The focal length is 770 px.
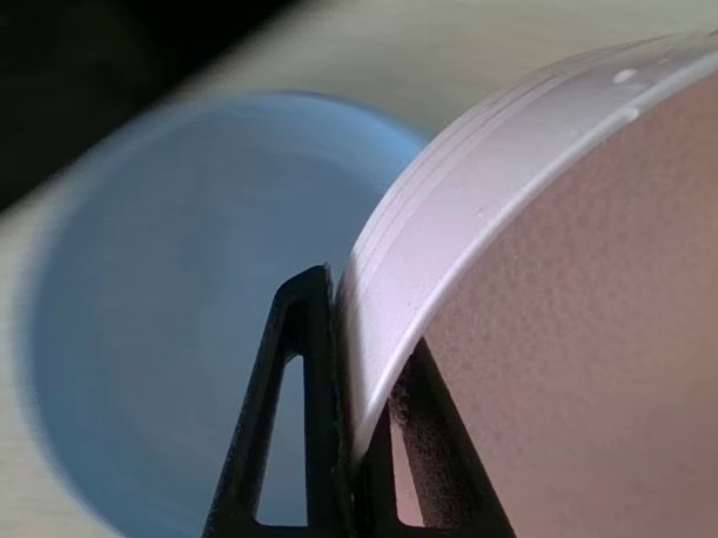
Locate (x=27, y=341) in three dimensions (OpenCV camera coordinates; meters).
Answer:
(-0.133, 0.029, 0.291)

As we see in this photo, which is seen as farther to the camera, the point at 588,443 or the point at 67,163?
the point at 67,163

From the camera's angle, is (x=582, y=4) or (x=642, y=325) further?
(x=582, y=4)

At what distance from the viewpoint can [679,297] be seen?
7.26 inches

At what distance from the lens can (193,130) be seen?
28.9 centimetres

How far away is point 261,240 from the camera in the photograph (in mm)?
306

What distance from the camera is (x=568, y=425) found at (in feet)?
0.615

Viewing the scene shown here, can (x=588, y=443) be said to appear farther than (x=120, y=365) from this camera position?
No

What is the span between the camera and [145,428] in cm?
31.9

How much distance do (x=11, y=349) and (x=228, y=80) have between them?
142 millimetres

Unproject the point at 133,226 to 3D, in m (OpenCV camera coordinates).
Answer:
(-0.090, -0.017, 0.297)

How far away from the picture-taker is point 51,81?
0.936 ft

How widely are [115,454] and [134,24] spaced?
176 millimetres

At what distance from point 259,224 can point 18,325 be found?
0.343ft

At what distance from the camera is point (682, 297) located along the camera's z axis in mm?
185

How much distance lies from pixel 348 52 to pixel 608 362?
0.179 metres

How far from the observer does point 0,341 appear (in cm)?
29.9

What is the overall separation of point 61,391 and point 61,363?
0.040ft

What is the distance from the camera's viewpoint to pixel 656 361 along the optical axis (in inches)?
7.51

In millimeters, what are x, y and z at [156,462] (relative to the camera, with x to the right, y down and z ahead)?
(-89, 85, 322)

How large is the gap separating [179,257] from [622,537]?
191 mm
